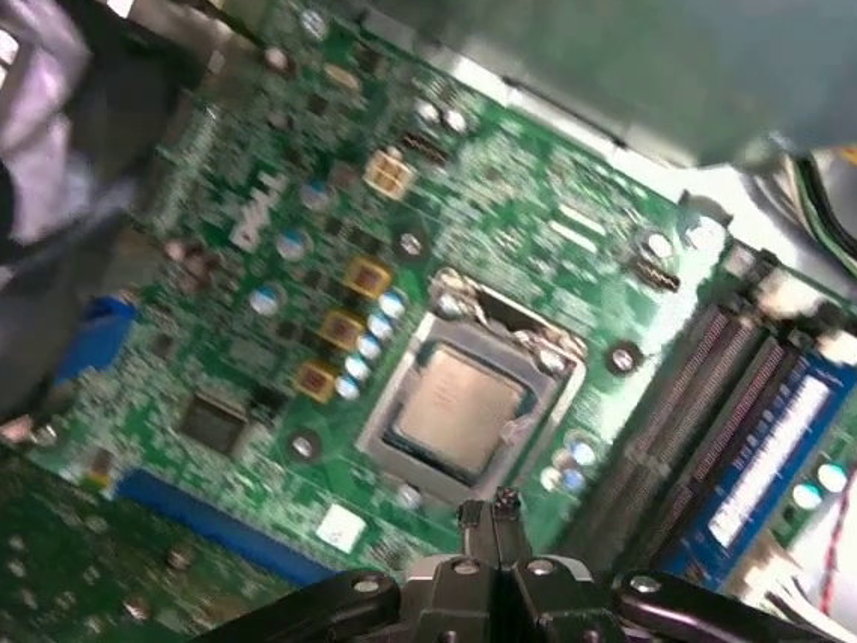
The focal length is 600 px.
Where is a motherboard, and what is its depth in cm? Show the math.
Location: (411, 304)
Edges: (144, 214), (799, 528)
Size in pixels = √((799 - 144)² + (528 - 214)²) = 726 px
Actual size ≈ 23.4 cm
Distance from the camera = focal length · actual size / size in pixels = 600 · 23.4 / 726 = 19.3 cm
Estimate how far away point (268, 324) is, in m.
0.19
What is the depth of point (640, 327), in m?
0.19
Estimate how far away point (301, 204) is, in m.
0.18
